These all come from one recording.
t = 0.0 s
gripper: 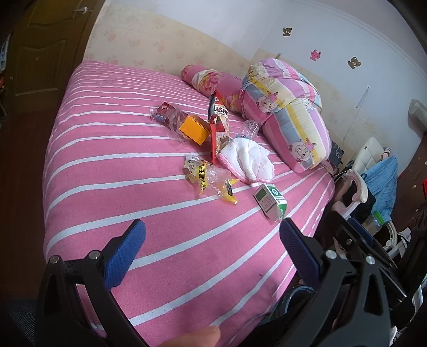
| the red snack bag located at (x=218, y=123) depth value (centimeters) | 39.0 |
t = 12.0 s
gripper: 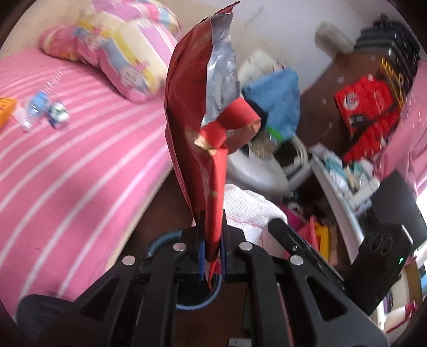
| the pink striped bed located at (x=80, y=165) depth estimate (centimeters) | 27.2 |
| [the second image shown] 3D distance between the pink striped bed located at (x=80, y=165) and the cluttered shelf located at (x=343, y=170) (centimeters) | 110.5 |
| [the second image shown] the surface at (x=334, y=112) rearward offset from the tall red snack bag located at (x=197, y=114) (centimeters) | 79.0 |
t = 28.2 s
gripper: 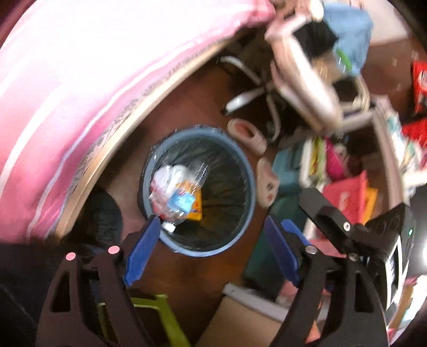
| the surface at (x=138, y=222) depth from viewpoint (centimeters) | 51.4 |
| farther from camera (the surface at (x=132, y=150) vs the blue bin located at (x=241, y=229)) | surface at (x=132, y=150) |
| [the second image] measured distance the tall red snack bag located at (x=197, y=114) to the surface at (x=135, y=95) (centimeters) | 61.8 |
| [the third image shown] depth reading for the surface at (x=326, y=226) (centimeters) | 8.9 |
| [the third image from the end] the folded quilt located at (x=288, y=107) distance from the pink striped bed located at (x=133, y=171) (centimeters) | 71.9 |
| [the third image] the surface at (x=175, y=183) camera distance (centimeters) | 48.2 |
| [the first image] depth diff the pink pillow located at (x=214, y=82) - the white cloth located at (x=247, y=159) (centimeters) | 52.2 |
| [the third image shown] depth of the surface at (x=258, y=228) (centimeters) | 81.0 |
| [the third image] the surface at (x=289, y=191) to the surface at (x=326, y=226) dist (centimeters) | 78.1 |
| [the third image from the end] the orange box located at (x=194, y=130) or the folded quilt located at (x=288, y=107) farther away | folded quilt |
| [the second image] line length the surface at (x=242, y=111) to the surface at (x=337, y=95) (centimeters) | 104.5 |
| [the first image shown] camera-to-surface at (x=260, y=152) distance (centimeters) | 44.2 |
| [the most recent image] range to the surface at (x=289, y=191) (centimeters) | 79.4 |
